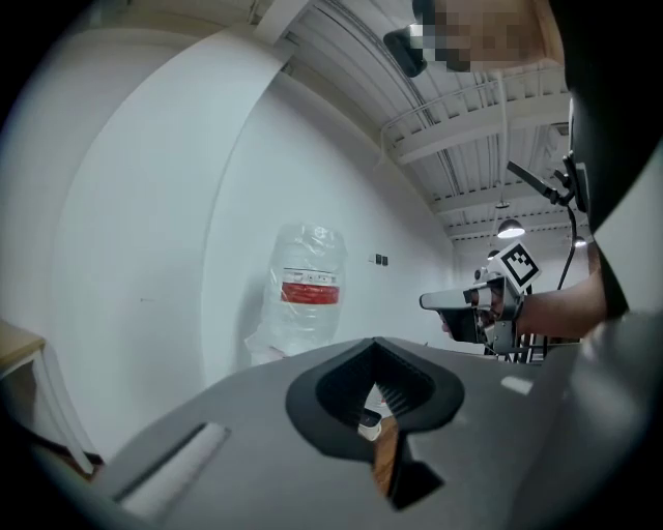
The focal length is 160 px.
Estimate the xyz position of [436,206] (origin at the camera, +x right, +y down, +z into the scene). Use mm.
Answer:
(2229, -1288, 2984)

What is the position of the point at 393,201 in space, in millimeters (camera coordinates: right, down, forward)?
(678, -749, 1707)

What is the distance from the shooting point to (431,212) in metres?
2.931

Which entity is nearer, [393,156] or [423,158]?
[393,156]

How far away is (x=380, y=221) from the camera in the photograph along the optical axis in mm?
1483

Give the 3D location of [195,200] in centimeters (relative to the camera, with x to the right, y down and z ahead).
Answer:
(-41.9, -19.3, 35.5)

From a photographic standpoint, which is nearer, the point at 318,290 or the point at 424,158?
the point at 318,290

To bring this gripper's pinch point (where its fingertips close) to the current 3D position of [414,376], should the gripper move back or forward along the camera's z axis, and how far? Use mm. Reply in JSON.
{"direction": "back", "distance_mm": 47}

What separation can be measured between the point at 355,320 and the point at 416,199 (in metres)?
2.277

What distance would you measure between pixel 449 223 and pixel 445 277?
170.2 centimetres

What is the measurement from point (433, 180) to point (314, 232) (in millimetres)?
2989

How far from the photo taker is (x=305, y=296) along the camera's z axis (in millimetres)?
434

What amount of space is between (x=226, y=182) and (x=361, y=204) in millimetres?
1011

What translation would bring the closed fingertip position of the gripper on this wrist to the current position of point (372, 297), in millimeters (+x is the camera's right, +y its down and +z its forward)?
(315, 236, 1222)

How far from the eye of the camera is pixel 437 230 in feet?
10.807

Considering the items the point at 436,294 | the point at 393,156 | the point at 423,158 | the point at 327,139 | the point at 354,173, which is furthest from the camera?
the point at 423,158

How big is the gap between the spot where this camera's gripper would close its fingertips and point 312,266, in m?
0.353

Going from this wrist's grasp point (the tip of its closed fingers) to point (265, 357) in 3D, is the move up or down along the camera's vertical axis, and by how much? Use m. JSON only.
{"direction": "down", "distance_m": 0.242}

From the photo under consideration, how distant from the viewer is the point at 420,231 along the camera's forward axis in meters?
2.330

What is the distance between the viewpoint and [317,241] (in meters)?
0.468

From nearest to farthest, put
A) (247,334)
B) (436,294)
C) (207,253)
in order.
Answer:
(436,294), (207,253), (247,334)

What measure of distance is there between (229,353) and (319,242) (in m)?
0.636

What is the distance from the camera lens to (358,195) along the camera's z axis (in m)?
1.269

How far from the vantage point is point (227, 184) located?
598mm

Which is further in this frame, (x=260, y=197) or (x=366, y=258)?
(x=366, y=258)

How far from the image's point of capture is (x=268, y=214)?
0.745 metres

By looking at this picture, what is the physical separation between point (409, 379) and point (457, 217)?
16.859ft
